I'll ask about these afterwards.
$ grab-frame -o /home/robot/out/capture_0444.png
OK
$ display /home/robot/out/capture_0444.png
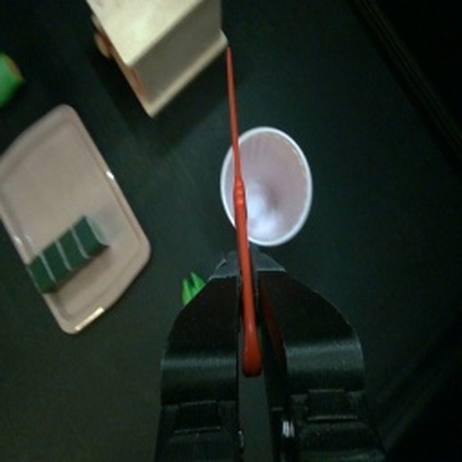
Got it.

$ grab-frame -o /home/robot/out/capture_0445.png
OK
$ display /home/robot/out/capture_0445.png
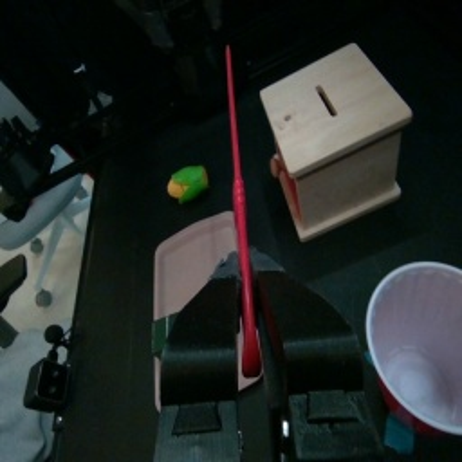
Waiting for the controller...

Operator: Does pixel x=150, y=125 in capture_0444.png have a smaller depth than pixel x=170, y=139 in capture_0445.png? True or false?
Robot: True.
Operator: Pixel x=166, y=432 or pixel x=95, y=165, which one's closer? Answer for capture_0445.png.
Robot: pixel x=166, y=432
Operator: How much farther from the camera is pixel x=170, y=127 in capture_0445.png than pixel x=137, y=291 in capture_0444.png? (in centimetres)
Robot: 29.2
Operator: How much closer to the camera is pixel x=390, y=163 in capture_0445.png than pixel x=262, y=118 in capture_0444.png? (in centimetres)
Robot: 5.9
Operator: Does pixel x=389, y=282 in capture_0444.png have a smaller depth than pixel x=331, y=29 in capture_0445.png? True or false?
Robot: True.
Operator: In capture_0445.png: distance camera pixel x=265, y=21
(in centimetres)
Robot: 60.0
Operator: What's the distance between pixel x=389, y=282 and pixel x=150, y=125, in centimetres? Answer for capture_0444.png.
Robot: 35.2
